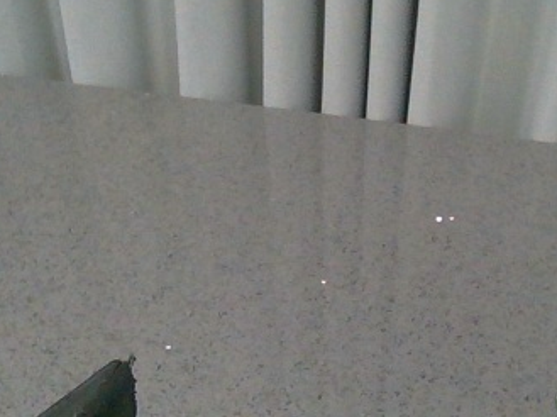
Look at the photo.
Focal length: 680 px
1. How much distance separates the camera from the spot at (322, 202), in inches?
23.4 inches
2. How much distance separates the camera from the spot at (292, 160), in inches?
26.2 inches
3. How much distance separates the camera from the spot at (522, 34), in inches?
26.5 inches
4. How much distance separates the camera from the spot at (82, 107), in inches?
31.2 inches
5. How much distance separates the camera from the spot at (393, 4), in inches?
26.6 inches
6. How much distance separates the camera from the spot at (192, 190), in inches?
24.3 inches
